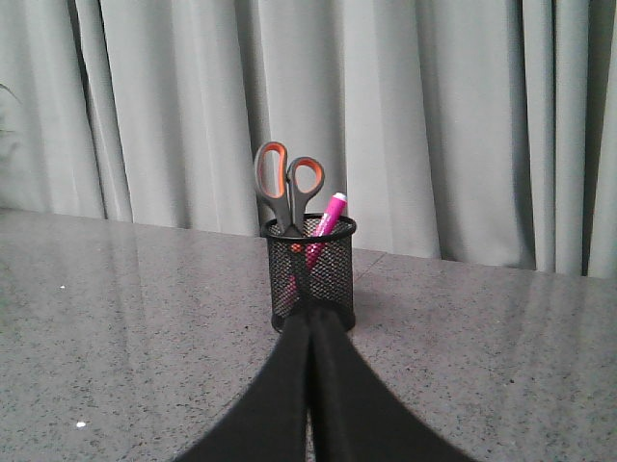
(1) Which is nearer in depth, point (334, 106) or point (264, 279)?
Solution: point (264, 279)
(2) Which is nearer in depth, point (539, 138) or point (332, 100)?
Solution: point (539, 138)
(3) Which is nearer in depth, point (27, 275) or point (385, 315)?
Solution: point (385, 315)
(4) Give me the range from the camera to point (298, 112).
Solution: around 677 mm
